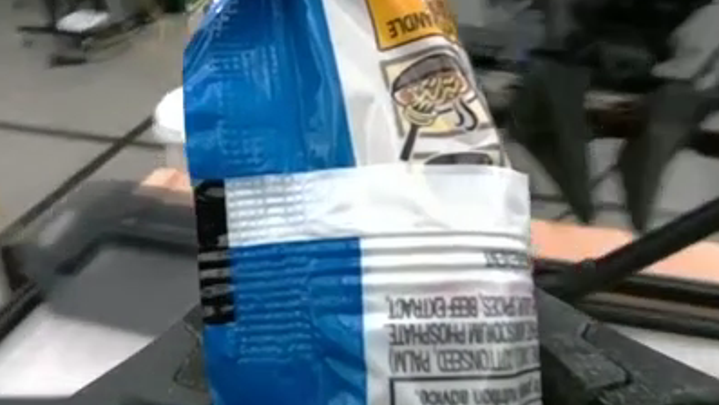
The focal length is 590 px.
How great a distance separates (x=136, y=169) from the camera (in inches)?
99.88

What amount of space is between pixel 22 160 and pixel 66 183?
1.130 feet

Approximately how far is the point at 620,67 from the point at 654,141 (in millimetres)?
44

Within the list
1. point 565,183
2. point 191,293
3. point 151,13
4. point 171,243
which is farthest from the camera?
point 151,13

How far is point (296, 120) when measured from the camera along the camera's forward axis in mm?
65

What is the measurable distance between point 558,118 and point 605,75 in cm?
4.0

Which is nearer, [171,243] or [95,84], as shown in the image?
[171,243]

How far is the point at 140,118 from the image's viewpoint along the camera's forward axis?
2.966 m

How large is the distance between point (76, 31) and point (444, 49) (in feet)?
13.800

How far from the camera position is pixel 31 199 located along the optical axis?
7.509 feet

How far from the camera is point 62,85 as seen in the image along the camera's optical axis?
10.775 ft

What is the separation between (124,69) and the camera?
354.6 cm

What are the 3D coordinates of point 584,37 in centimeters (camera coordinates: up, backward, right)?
(8.6, -30.7, 11.6)

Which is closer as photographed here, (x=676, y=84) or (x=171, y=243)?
(x=676, y=84)

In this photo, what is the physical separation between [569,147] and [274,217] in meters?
0.253

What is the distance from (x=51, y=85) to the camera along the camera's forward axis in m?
3.277

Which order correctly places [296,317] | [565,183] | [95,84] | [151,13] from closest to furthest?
[296,317], [565,183], [95,84], [151,13]

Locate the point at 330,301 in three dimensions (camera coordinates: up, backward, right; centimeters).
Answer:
(-1.0, -6.1, -0.3)

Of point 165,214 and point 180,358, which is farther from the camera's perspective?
point 165,214

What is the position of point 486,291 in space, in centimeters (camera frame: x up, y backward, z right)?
(-0.9, -6.3, 1.3)

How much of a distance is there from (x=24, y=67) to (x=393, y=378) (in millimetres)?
4147

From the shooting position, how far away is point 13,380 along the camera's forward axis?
1.606 ft

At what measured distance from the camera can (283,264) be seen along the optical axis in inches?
2.45
